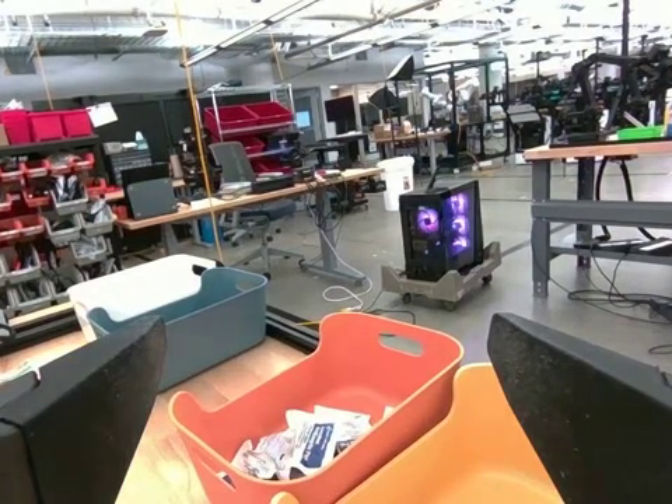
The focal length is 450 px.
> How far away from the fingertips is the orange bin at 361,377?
About 35.2 cm.
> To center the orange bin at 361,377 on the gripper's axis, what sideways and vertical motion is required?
Right: 6.7 cm, then down: 21.1 cm.
